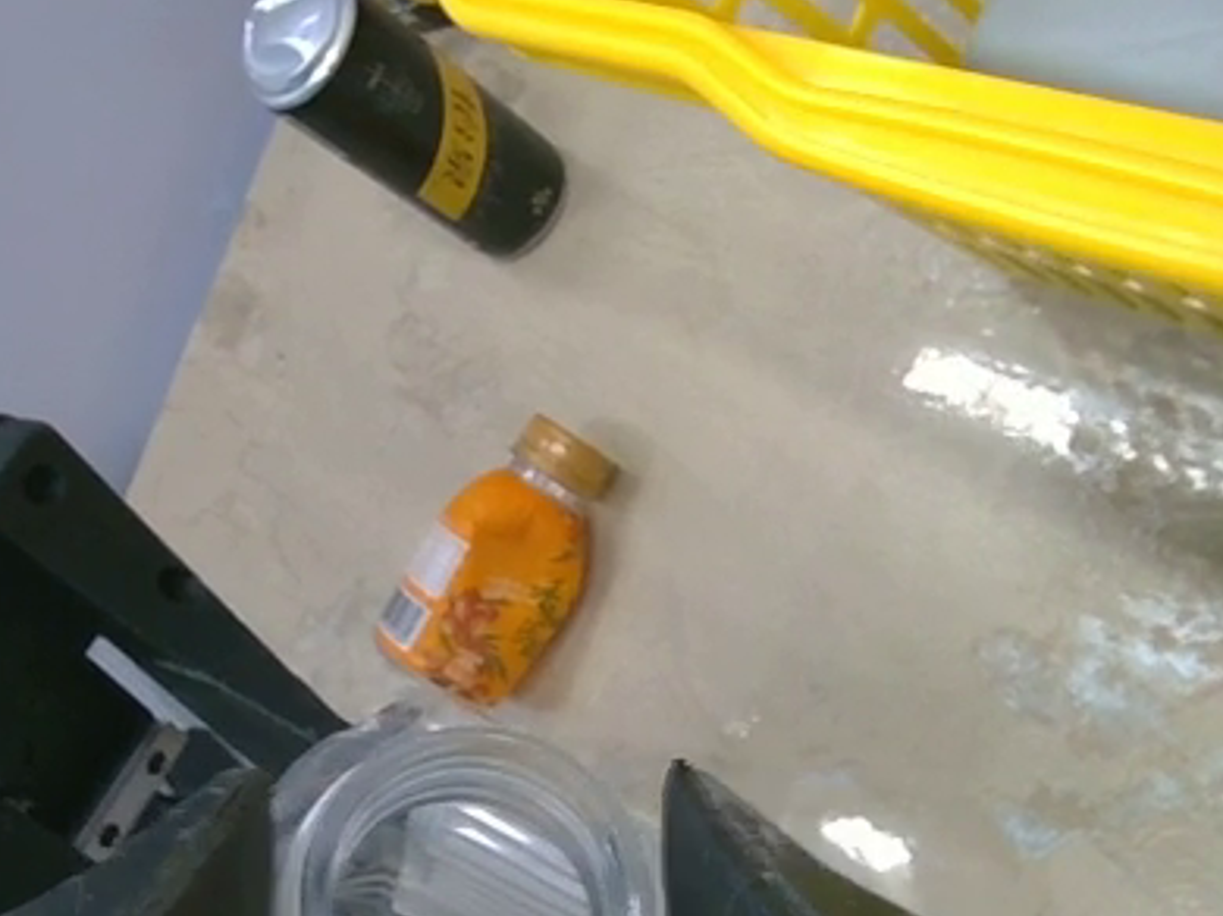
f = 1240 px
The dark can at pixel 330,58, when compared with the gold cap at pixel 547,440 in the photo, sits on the left.
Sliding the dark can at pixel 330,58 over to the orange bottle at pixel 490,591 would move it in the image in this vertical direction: down.
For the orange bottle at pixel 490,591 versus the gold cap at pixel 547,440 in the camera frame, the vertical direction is down.
